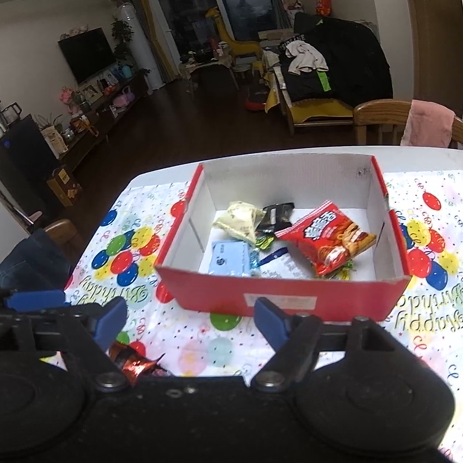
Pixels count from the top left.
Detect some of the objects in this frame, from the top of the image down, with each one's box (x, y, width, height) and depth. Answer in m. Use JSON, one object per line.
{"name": "black jacket", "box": [294, 13, 99, 94], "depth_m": 1.284}
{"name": "flat screen television", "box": [58, 28, 58, 55], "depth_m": 2.900}
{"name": "red and white box", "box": [156, 153, 255, 168], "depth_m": 0.358}
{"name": "red snack bag", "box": [275, 201, 101, 75], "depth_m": 0.309}
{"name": "cream snack packet", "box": [213, 201, 52, 45], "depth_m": 0.398}
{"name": "black snack packet", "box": [256, 203, 38, 30], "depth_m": 0.389}
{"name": "wooden chair", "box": [44, 219, 42, 47], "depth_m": 0.648}
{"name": "white and blue packet", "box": [259, 247, 54, 32], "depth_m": 0.357}
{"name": "shiny orange wrapper", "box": [108, 341, 61, 43], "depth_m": 0.289}

